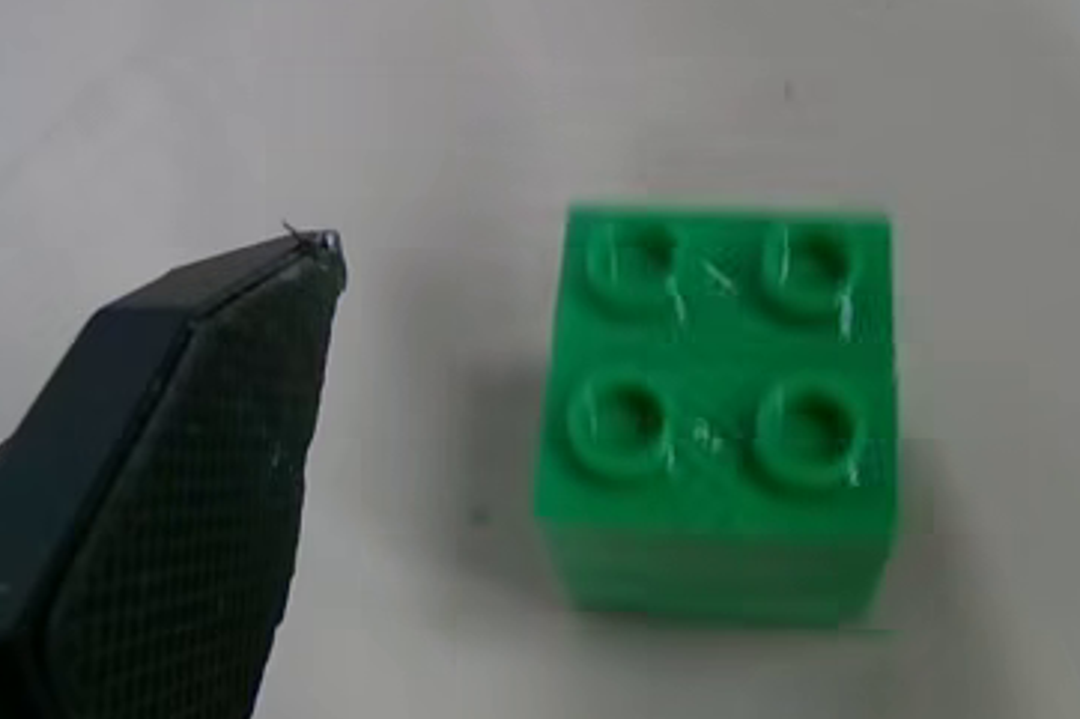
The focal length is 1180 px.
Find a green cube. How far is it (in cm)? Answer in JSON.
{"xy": [726, 413], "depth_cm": 11.3}
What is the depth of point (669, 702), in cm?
13.0
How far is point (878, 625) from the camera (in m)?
0.131
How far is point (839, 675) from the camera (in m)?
0.130
